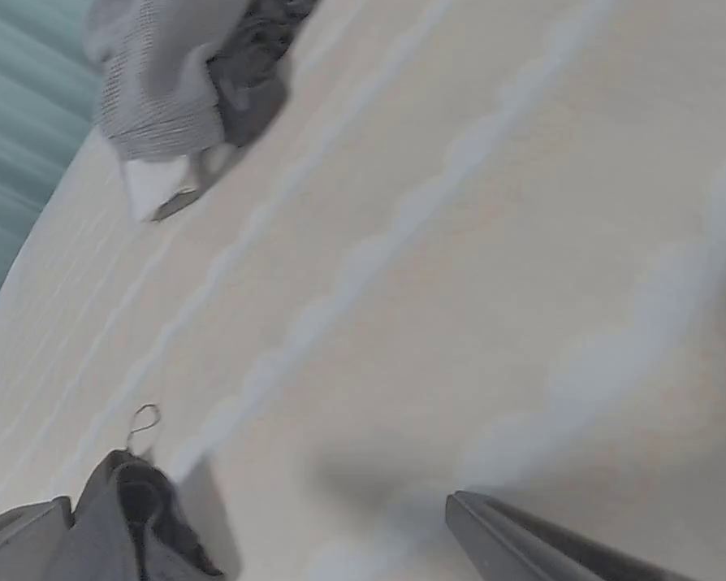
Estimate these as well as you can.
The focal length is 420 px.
How far back from the lens is the spot at pixel (511, 518) in millimeters? 80 millimeters
Which of these two is further from the camera: the spot at pixel (99, 237), the spot at pixel (480, 210)? the spot at pixel (99, 237)
how much farther is the spot at pixel (14, 297) compared to the spot at pixel (239, 93)
Give it in millimeters. 551 millimeters
Would the spot at pixel (128, 143) be more than 320 millimeters from the camera in this shot? no
What depth does the camera see the spot at pixel (152, 365) at in millimeters? 215 millimeters
